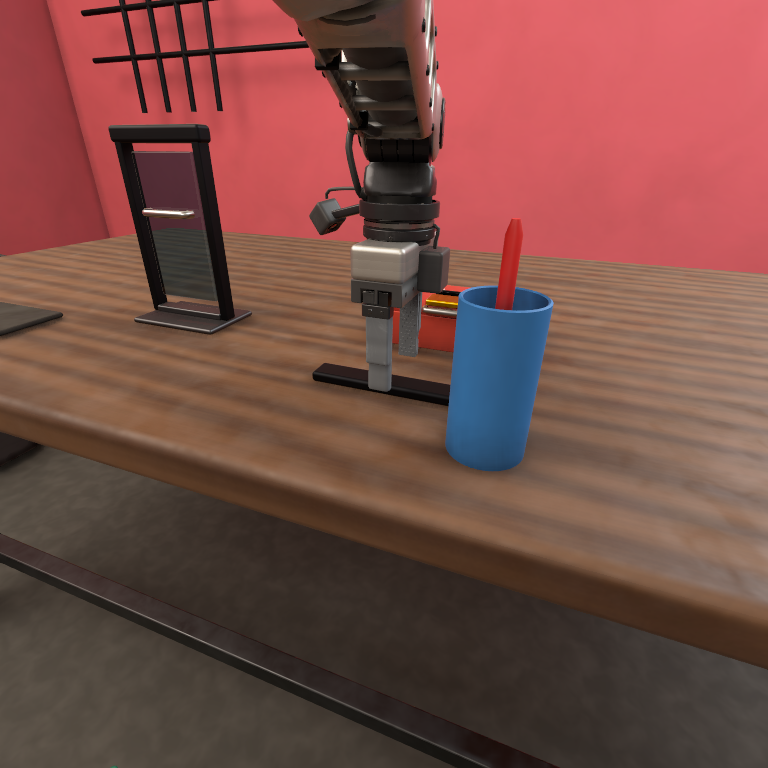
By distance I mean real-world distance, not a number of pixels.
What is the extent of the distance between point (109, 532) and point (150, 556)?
0.18 metres

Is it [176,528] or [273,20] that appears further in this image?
[273,20]

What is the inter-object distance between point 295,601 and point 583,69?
78.58 inches

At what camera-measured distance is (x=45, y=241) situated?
7.830ft

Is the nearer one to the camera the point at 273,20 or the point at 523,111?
the point at 523,111

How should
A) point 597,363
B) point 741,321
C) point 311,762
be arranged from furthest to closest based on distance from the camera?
point 311,762 > point 741,321 > point 597,363

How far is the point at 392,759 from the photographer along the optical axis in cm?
81.5

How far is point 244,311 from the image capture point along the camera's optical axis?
0.67 meters

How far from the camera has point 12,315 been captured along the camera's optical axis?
632 millimetres

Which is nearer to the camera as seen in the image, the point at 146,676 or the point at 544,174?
the point at 146,676

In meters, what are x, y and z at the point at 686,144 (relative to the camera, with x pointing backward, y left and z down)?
(-1.568, -1.089, -0.862)

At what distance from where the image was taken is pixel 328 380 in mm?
469

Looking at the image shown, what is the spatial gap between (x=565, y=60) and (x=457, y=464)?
1.85m

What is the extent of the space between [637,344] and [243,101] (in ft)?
7.24

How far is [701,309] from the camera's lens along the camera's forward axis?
2.382ft

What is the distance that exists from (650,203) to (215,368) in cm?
182.6

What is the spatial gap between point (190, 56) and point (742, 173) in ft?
7.49

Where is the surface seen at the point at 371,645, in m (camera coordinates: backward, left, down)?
(-1.005, 0.029, 0.603)

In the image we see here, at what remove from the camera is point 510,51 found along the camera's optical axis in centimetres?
163.2

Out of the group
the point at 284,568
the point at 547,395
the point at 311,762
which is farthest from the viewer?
the point at 284,568

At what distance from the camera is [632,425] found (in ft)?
1.33

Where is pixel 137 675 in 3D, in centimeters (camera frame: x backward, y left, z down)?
(-94.2, 53.3, 63.0)

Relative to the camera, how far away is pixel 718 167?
5.131 feet
